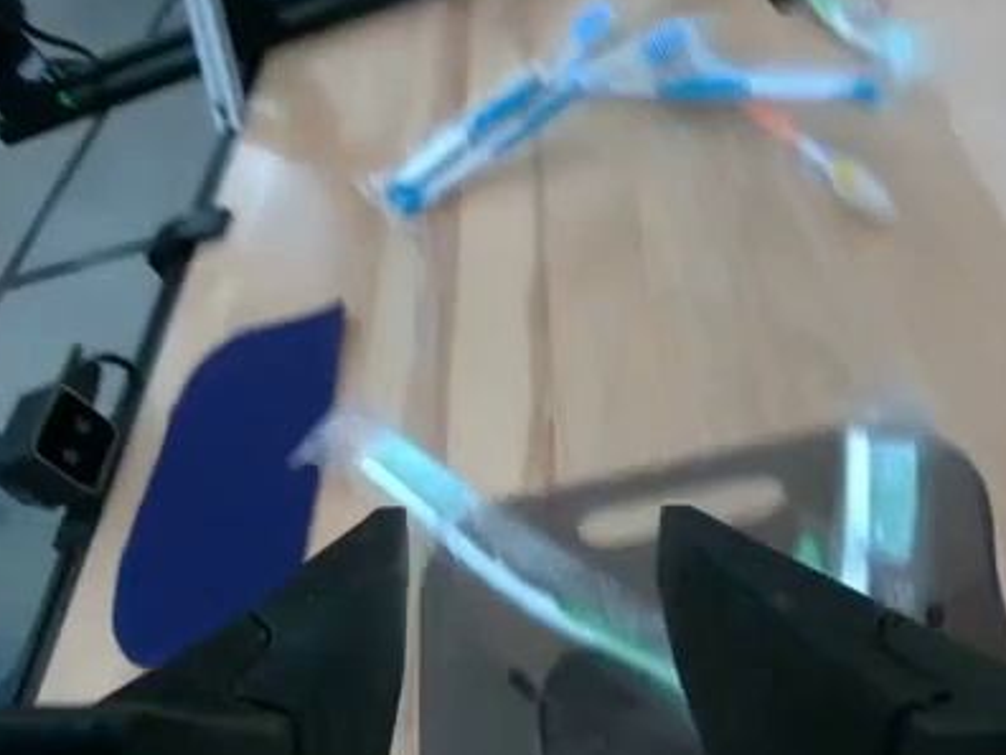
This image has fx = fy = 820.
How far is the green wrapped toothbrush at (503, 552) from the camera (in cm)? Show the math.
True span ≈ 2.0 cm
Endpoints: (483, 584), (524, 522)
Span in the image = √((524 - 483)² + (584 - 522)²) = 74 px
Distance from the camera = focal length · true span / span in the image = 820 · 2.0 / 74 = 22.2 cm
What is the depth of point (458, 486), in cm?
22.4
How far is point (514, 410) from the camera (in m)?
0.352
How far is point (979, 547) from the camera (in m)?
0.188
